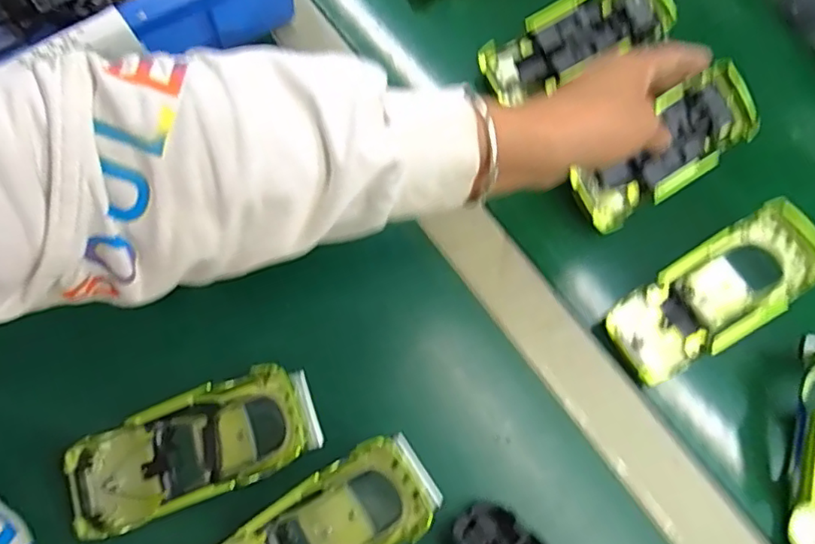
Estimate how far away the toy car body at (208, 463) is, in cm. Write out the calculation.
Opposite edges: (70, 499), (313, 401)
Actual span ≈ 14.1 cm
Span in pixels = √((313 - 70)² + (499 - 401)²) = 262 px
Focal length ≈ 590 px
Depth = focal length · actual span / span in pixels = 590 · 14.1 / 262 = 31.8 cm
